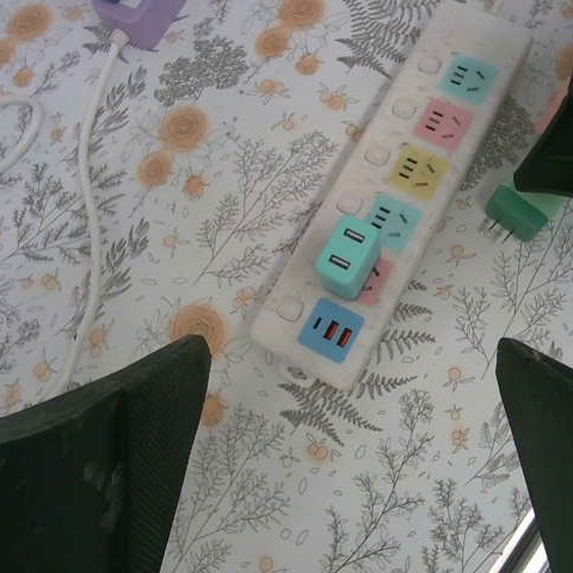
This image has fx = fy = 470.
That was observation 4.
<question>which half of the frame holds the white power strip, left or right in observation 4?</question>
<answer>right</answer>
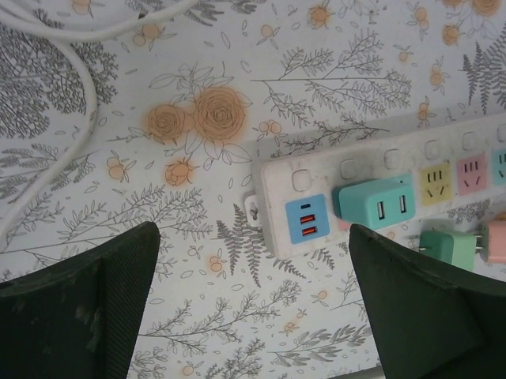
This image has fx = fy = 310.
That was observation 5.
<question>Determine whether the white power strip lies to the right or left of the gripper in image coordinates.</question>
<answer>right</answer>
